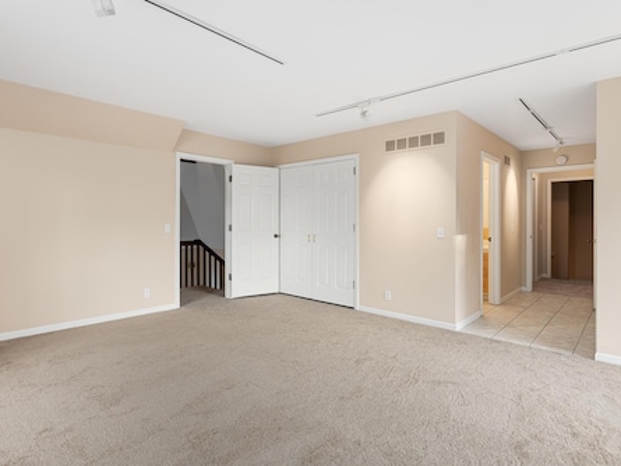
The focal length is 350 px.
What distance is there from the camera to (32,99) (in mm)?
3479

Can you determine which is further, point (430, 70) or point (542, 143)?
point (542, 143)

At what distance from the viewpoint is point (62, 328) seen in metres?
4.10

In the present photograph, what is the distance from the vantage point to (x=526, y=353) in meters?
3.58

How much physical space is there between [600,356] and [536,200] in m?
5.03

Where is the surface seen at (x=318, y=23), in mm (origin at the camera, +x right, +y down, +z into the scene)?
(52, -1435, 2377)

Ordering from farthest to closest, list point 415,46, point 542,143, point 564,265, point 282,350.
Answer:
point 564,265 > point 542,143 > point 282,350 > point 415,46

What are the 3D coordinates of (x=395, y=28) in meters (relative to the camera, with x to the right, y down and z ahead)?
(0.59, -1.43, 2.46)

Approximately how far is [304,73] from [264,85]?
0.50m

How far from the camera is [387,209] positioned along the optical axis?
15.9 ft

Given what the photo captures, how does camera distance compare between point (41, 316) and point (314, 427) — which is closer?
point (314, 427)

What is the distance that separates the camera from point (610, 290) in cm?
337

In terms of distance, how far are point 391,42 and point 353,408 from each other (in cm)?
267

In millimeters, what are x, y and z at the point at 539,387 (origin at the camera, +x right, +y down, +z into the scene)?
(1780, 1201, 2865)

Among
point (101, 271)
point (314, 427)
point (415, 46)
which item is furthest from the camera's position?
point (101, 271)

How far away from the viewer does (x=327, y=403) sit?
2.52 m

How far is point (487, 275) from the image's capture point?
643cm

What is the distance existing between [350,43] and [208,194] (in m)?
5.65

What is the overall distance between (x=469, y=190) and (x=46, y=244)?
5.20m

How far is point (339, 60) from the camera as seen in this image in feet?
9.70

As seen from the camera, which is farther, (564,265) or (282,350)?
(564,265)

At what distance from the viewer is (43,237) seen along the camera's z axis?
3978 millimetres

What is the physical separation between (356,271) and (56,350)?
3678mm
